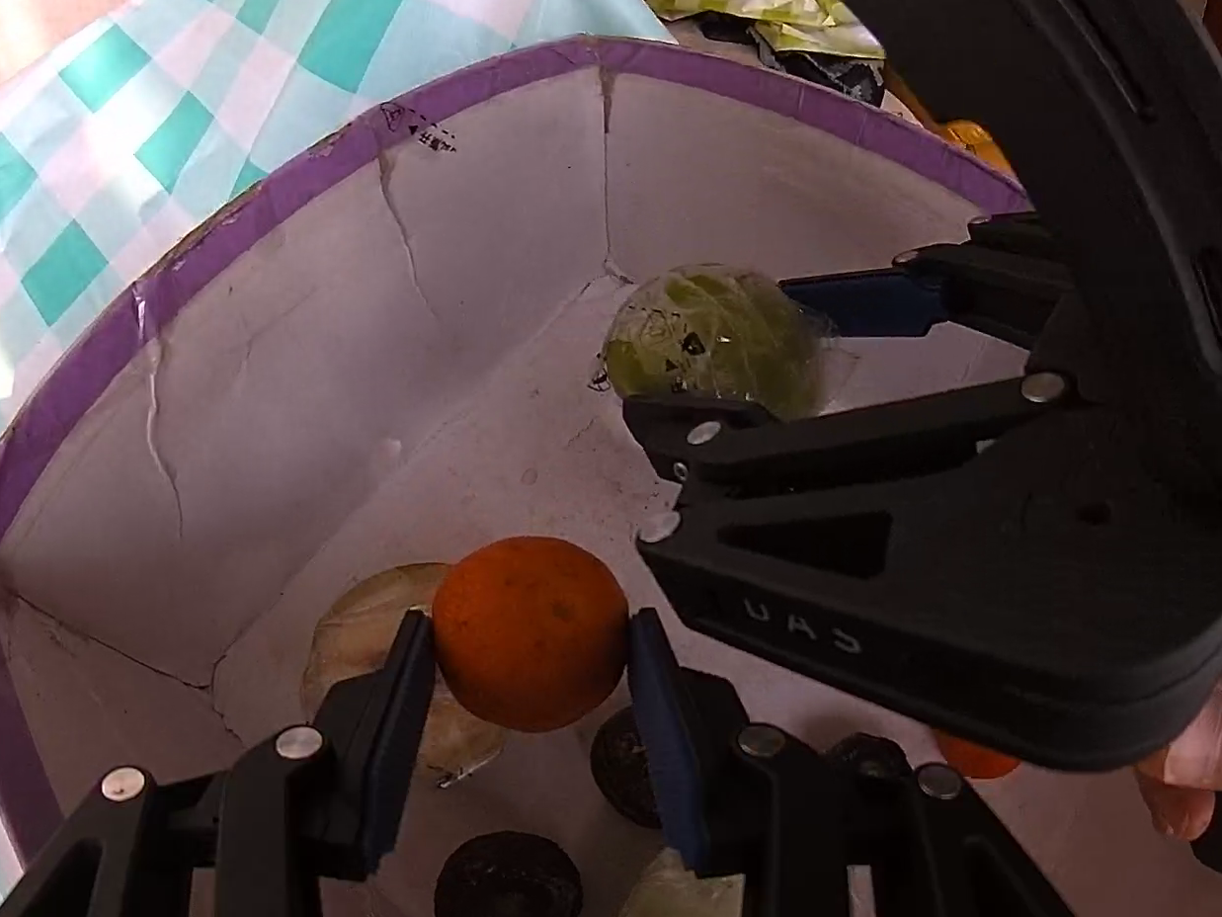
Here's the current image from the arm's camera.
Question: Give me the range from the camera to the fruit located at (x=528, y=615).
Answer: 11.0 centimeters

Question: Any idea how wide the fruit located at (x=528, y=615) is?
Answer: 3.7 centimeters

